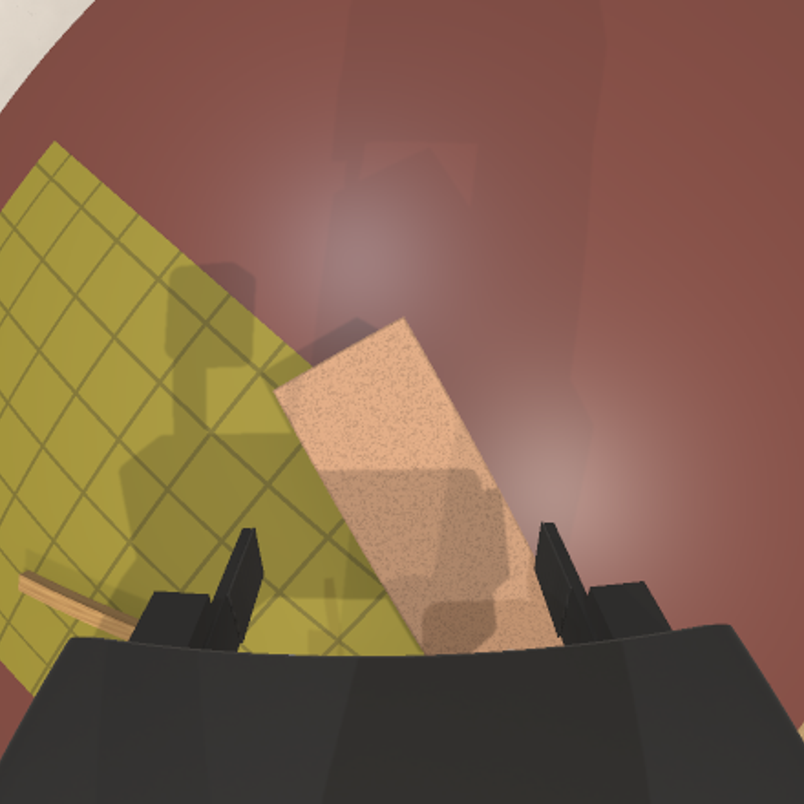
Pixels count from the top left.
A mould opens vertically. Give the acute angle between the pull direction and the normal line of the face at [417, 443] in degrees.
0°
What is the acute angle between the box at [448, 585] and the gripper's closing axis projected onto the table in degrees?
62°
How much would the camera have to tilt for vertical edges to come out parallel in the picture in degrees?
88°
